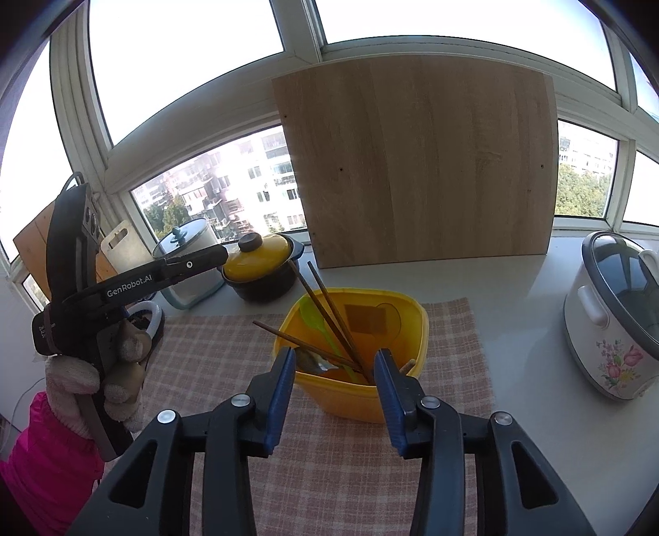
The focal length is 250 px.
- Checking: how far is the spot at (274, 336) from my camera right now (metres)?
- Around 0.440 metres.
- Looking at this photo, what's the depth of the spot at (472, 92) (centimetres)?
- Looks like 29.1 centimetres.
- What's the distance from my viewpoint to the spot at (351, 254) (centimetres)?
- Depth: 52.6 centimetres.
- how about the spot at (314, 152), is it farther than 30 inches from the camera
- No.
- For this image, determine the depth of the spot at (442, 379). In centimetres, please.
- It's 31.3 centimetres away.
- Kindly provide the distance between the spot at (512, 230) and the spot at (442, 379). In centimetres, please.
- They're about 35.5 centimetres apart.
